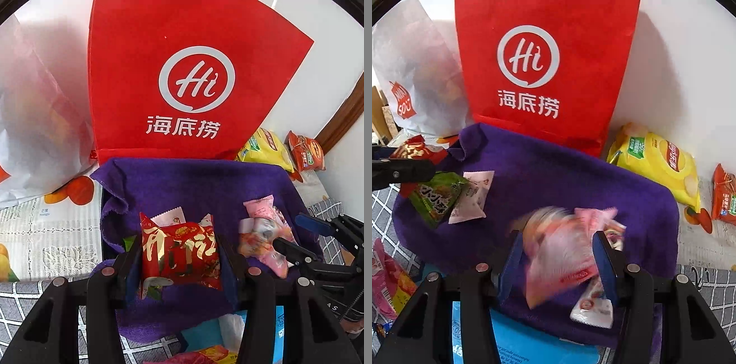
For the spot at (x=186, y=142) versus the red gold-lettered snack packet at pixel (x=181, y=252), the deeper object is the spot at (x=186, y=142).
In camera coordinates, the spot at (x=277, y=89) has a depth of one hundred seventy-one millimetres.
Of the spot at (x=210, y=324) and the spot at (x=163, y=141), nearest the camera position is the spot at (x=210, y=324).
